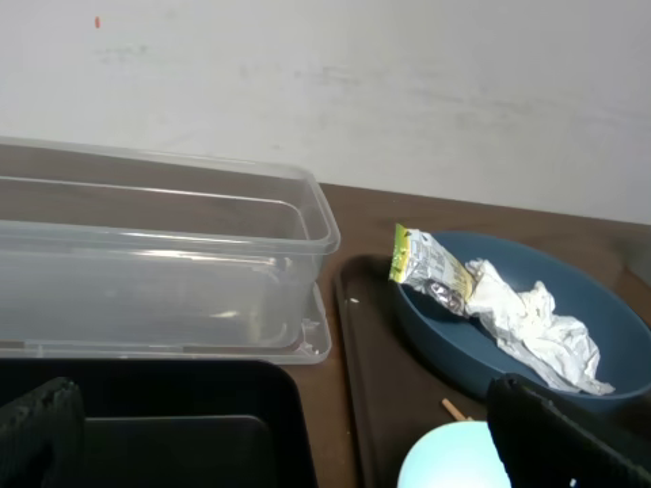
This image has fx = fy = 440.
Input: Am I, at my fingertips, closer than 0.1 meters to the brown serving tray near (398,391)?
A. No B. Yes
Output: A
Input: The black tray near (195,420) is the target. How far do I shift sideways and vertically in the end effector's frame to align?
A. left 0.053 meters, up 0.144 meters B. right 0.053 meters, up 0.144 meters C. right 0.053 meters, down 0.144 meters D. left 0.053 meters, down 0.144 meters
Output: D
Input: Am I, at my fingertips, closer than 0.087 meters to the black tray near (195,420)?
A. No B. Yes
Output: A
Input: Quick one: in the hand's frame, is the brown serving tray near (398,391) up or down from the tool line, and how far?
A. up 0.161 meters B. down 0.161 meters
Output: B
